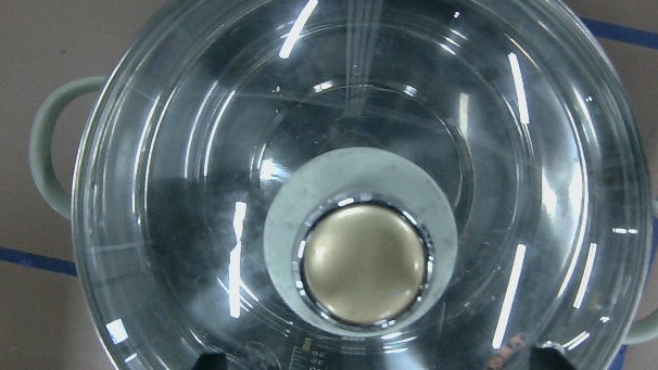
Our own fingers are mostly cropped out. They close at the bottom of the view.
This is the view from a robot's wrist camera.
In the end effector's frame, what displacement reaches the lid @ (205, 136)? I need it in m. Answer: Left by 0.075 m, up by 0.069 m and forward by 0.088 m.
